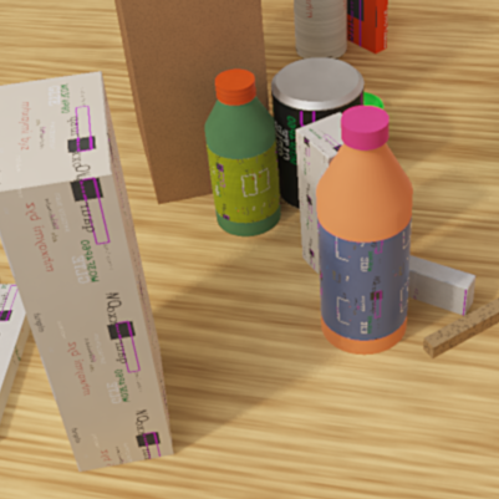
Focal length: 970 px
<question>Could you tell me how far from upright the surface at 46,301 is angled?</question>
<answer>0°</answer>
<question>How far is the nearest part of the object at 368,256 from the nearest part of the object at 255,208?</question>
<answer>4.0 in</answer>
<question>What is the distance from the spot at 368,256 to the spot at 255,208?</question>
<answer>6.9 in</answer>
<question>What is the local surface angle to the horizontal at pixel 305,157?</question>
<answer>90°</answer>
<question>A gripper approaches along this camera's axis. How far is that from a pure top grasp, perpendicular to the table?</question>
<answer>49°</answer>
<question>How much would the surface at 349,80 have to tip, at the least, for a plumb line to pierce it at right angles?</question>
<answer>0°</answer>
